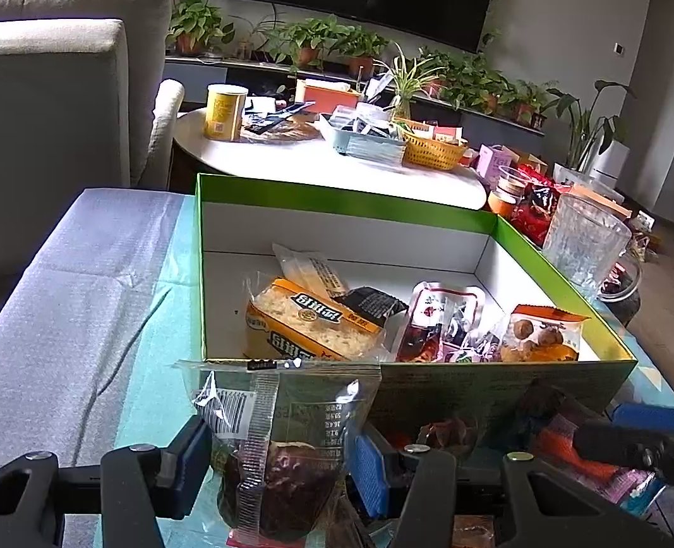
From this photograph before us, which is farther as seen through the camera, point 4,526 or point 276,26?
point 276,26

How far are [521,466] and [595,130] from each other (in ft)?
11.401

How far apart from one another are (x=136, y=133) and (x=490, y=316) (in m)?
0.558

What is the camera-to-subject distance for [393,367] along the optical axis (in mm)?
206

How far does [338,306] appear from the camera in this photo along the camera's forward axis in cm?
27.0

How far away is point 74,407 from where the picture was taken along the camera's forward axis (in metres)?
0.216

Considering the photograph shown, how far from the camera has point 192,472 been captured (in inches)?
4.12

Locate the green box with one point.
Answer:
[408, 223]

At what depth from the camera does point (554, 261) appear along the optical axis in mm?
453

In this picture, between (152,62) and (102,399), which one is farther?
(152,62)

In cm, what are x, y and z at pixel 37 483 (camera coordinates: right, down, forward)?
(-5.6, 3.9, 7.0)

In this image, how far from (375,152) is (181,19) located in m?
1.671

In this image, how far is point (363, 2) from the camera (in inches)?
92.88

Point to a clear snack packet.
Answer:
[285, 438]

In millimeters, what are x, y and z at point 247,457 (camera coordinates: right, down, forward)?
(-25, 52, 126)

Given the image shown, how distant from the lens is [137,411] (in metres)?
0.227

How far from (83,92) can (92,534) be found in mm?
481

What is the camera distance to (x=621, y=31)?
2.775m

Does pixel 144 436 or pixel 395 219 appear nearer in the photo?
pixel 144 436
